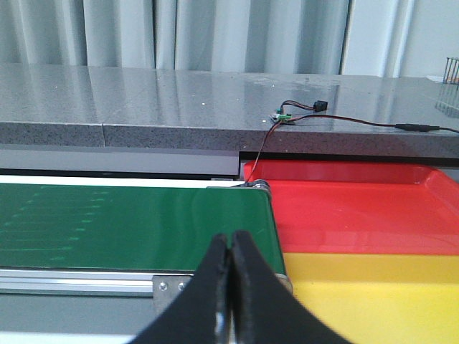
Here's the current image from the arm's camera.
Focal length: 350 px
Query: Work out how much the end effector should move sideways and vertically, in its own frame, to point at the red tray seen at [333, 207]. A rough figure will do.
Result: 0.15 metres to the right, then 0.17 metres down
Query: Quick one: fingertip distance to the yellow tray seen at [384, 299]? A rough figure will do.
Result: 0.30 metres
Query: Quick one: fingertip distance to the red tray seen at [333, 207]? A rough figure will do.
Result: 0.44 metres
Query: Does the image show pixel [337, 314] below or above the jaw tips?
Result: below
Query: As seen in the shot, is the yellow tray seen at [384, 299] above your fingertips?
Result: no
